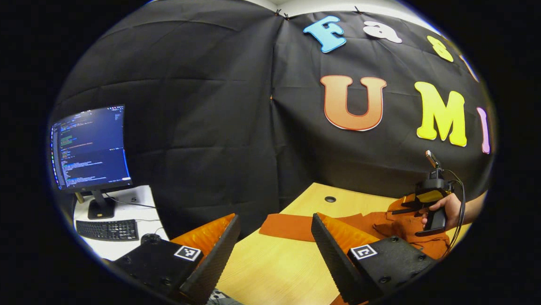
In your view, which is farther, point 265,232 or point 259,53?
point 259,53

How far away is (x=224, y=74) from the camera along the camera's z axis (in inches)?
24.95

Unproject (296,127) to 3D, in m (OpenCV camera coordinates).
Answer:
(0.129, -0.142, 0.720)

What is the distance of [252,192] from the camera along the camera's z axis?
771 millimetres

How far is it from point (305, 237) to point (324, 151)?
45.1 cm

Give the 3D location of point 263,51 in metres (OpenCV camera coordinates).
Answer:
(-0.045, -0.637, 0.664)

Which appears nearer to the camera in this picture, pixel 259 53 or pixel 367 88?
pixel 367 88

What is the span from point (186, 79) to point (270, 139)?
549 millimetres

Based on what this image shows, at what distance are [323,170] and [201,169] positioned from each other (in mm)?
594

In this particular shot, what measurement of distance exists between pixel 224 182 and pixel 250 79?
596 millimetres

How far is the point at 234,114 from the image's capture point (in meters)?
0.69

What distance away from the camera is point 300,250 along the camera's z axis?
0.986ft

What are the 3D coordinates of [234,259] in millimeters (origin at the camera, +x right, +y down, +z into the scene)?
(-90, 290, 266)

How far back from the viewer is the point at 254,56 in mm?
648

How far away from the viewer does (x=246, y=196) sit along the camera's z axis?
0.77 meters

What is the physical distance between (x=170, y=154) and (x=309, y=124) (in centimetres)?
66.2

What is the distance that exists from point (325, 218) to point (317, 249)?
0.28 meters

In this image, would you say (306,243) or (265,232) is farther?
(265,232)

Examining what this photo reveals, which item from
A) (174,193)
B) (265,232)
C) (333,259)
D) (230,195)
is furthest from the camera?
(230,195)

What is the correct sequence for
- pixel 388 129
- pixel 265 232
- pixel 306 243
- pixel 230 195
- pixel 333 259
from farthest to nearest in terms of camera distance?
pixel 230 195, pixel 388 129, pixel 265 232, pixel 306 243, pixel 333 259

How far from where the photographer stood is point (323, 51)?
60.0 cm

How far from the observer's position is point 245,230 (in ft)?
2.55

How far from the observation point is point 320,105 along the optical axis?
643mm
